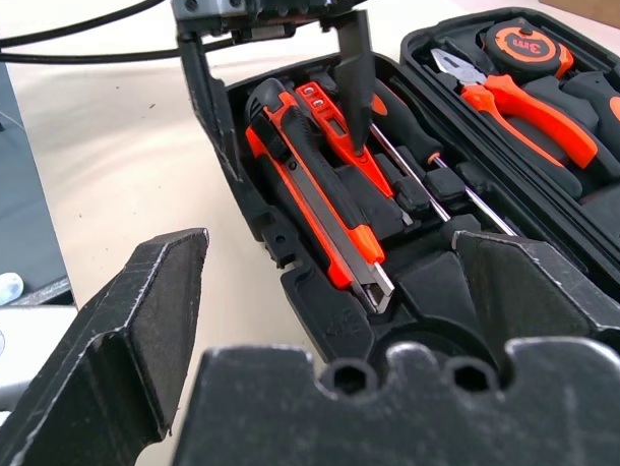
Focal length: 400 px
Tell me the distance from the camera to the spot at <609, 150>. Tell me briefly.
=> 25.0 cm.
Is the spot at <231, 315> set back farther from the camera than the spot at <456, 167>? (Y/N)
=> N
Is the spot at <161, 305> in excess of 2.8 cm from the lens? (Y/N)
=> Y
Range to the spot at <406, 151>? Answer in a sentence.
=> It's 24.5 cm away.
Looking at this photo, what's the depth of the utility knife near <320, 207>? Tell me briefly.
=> Around 21.3 cm.
